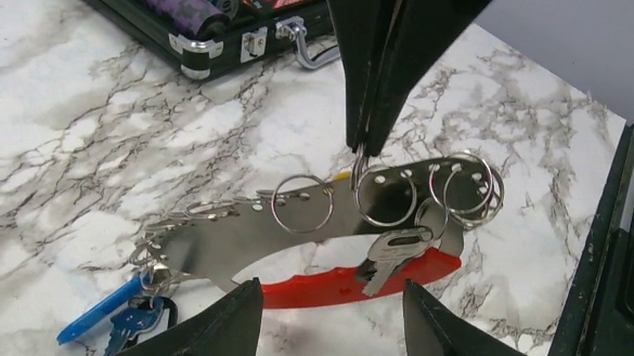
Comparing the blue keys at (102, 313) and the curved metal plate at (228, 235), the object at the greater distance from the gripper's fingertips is the blue keys.
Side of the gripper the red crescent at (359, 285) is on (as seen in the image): right
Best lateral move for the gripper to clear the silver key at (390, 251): left.
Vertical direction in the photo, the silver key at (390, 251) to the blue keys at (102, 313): down.
